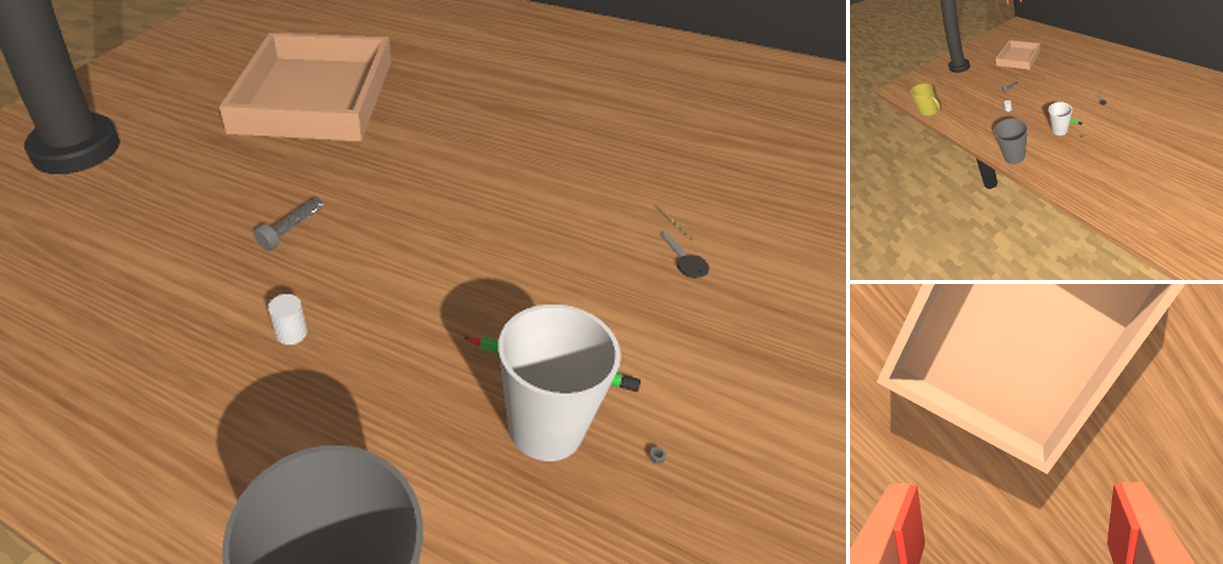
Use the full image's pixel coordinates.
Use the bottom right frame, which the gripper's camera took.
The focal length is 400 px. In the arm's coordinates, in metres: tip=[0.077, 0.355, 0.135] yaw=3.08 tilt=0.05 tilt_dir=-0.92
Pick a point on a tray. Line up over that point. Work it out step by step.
Tray: at (1027, 314)
Where the gripper would land: (1023, 331)
Gap right in the image ≈ 0.003 m
Gap up in the image ≈ 0.012 m
Image right, in the arm's axes = (cos(yaw), sin(yaw)) = (cos(3.08), sin(3.08)) = (-0.998, 0.062)
Image up, in the arm's axes = (-sin(yaw), cos(yaw)) = (-0.062, -0.998)
Move = gap right × image right + gap up × image up = 0.003 × (-0.998, 0.062) + 0.012 × (-0.062, -0.998) = (-0.004, -0.012) m
Goal = tip + move = (0.077, 0.355) + (-0.004, -0.012) = (0.073, 0.343) m
Length of the move = √((-0.004)² + (-0.012)²) = 0.013 m
Lined up before the move (within 0.02 m)? 0.013 < 0.02, so yes
